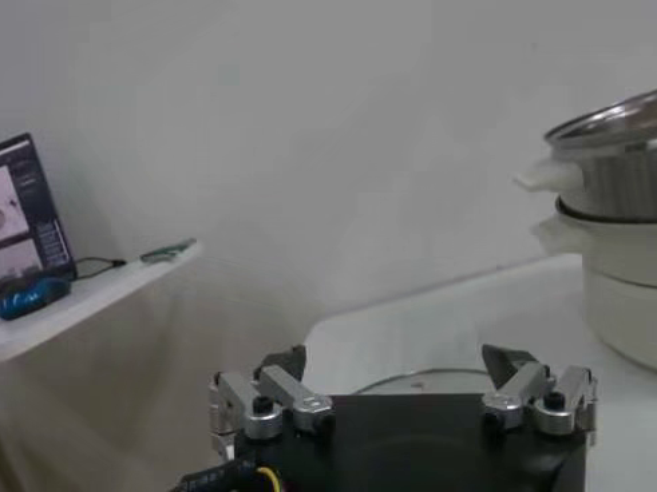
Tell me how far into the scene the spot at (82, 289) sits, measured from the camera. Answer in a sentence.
I'd say 59.4 centimeters.

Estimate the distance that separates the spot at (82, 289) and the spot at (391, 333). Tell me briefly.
About 41.4 centimeters, straight-line.

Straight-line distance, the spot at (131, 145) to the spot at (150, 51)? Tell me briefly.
16.3 centimeters or so.

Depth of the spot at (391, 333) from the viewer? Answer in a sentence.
It's 63.1 centimeters away.

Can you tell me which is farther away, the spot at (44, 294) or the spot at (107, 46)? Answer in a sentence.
The spot at (107, 46) is further away.

